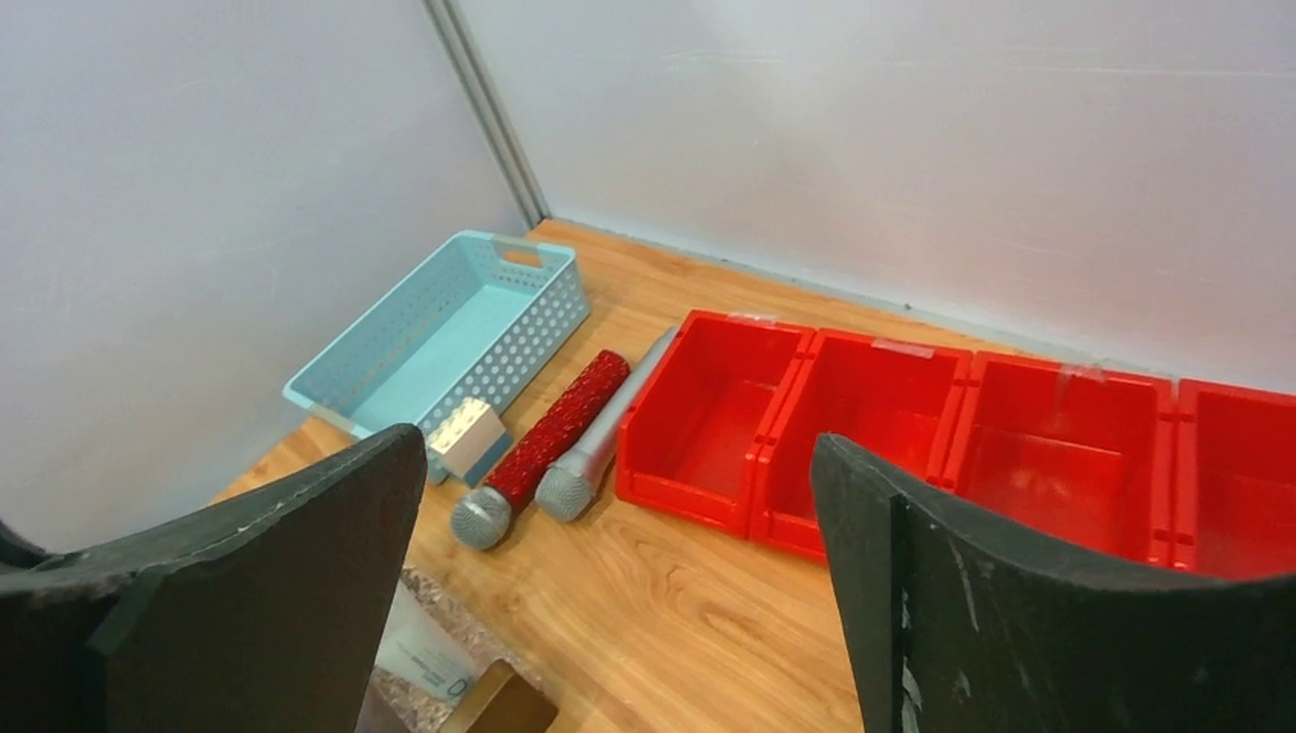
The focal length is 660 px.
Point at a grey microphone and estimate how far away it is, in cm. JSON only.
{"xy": [569, 484], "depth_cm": 55.5}
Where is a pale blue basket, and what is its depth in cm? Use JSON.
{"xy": [456, 339], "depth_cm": 81.4}
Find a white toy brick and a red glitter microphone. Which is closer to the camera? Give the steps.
White toy brick: at (469, 439), depth ≈ 62.0 cm
Red glitter microphone: at (483, 512), depth ≈ 55.7 cm
Depths: 55.7 < 62.0
Closer to the camera: red glitter microphone
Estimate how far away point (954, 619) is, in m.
0.080
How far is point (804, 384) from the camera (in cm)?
51.2
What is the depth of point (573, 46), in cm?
71.9
